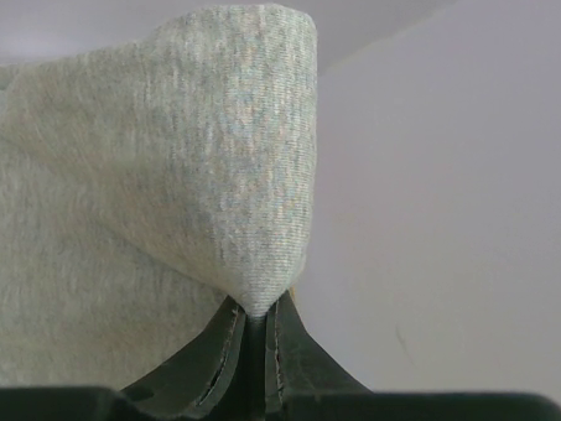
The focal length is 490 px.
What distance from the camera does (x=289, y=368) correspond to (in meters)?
0.08

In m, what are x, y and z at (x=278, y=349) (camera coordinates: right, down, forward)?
(0.000, 0.027, 0.093)

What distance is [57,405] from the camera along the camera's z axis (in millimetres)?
32

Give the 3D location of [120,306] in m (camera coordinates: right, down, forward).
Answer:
(-0.055, 0.033, 0.166)

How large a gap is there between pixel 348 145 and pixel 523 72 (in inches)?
6.15

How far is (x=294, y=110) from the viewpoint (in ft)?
0.42

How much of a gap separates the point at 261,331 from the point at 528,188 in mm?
307

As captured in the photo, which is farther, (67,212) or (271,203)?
(67,212)

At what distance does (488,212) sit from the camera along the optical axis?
0.37 m

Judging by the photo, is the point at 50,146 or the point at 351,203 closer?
the point at 50,146

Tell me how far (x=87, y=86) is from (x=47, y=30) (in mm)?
174

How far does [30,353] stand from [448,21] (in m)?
0.36

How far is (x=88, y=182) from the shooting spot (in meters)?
0.17

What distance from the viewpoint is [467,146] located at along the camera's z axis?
378 mm

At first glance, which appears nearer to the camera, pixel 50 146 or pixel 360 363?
pixel 50 146

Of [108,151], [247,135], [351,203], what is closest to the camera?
[247,135]

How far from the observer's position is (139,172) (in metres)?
0.14

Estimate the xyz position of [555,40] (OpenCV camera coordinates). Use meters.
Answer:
(0.183, -0.113, 0.329)

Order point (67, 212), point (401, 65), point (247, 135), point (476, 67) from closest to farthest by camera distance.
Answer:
point (247, 135) → point (67, 212) → point (476, 67) → point (401, 65)

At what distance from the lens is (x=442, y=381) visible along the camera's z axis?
0.41m

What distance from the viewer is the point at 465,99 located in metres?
0.38

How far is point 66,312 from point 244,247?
9.0cm

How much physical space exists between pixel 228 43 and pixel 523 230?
0.30m
